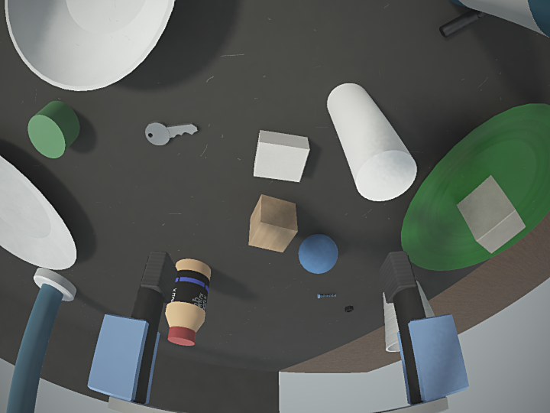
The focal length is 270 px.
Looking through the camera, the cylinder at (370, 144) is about 115 millimeters away.
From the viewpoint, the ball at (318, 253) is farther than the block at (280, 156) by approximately 61 millimeters.
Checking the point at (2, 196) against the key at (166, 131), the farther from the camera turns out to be the point at (2, 196).
